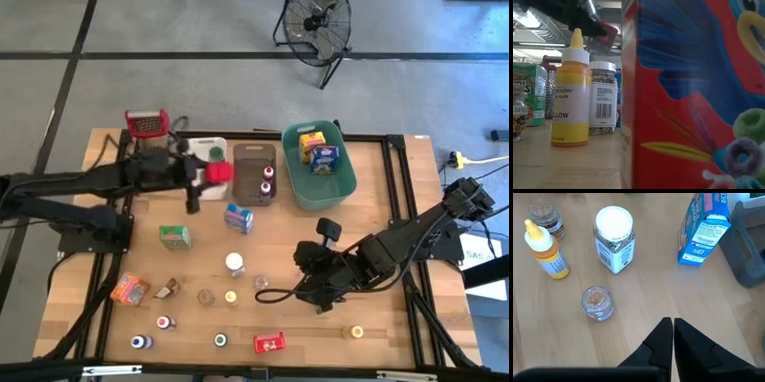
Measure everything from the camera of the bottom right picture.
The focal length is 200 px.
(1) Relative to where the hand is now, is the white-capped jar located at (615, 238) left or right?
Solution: Left
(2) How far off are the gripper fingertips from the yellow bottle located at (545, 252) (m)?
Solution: 0.212 metres
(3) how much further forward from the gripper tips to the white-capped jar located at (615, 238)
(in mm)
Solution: 156 millimetres
